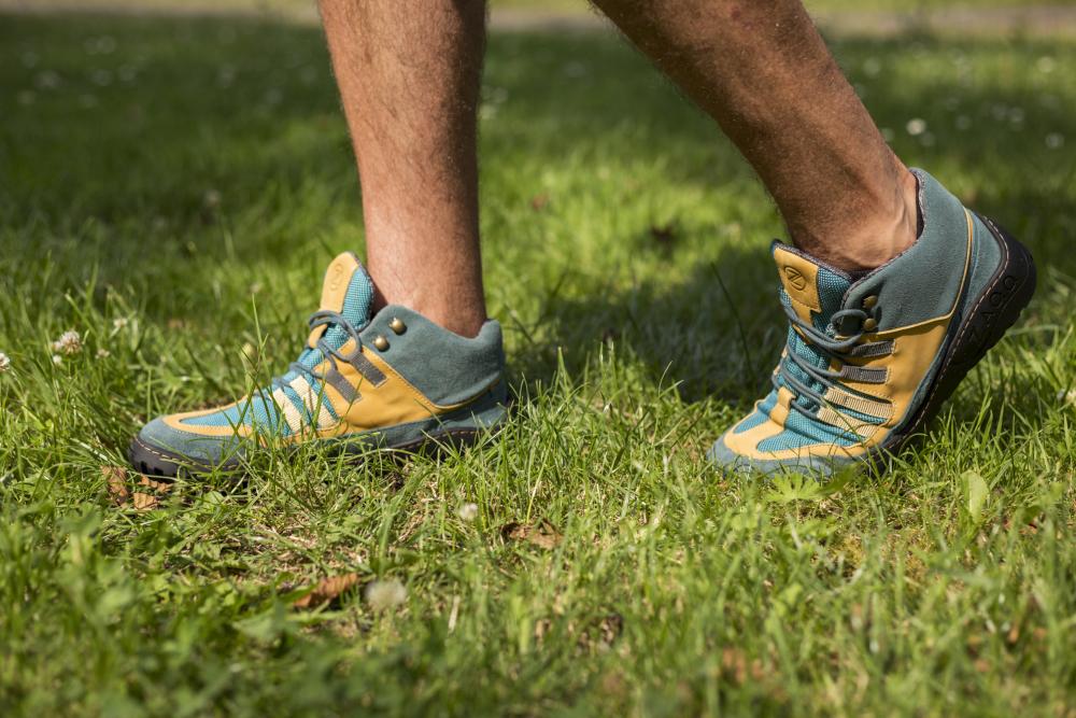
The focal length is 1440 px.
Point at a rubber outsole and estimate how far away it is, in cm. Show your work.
Pixel: (234, 464)
Edges: (133, 464), (485, 432)
Size in pixels = √((485 − 133)² + (464 − 432)²) = 353 px
True size ≈ 26.6 cm
Distance = focal length × true size ÷ size in pixels = 1440 × 26.6 ÷ 353 = 108.5 cm
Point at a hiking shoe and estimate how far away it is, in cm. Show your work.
Pixel: (347, 388)
Edges: (130, 449), (501, 346)
Size in pixels = √((501 − 130)² + (449 − 346)²) = 385 px
True size ≈ 29.4 cm
Distance = focal length × true size ÷ size in pixels = 1440 × 29.4 ÷ 385 = 110.0 cm
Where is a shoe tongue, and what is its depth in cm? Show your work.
Pixel: (344, 297)
Edges: (331, 343), (354, 254)
Size in pixels = √((354 − 331)² + (343 − 254)²) = 92 px
True size ≈ 7.0 cm
Distance = focal length × true size ÷ size in pixels = 1440 × 7.0 ÷ 92 = 109.6 cm
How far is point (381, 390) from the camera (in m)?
1.093
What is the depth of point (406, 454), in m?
1.113
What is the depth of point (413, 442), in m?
1.110
